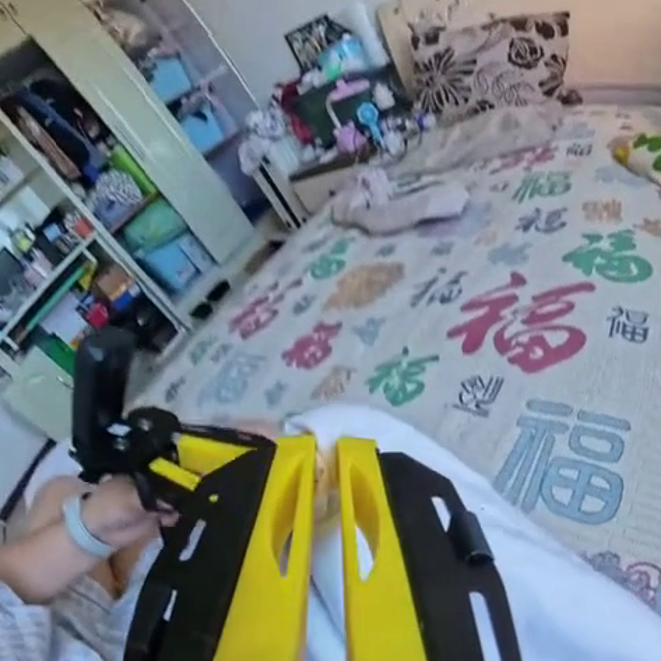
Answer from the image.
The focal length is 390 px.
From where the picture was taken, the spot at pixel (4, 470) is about 239 centimetres away.
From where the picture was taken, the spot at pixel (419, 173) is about 138 centimetres away.
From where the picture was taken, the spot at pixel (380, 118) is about 187 centimetres away.
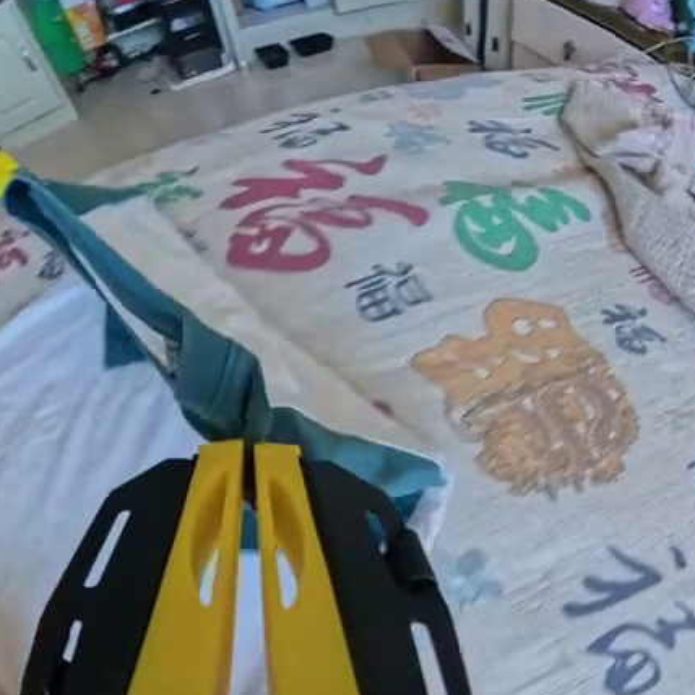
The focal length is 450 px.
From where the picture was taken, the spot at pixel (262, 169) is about 61 centimetres away.
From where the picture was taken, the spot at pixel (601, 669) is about 26 centimetres away.
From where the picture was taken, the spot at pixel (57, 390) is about 41 centimetres away.
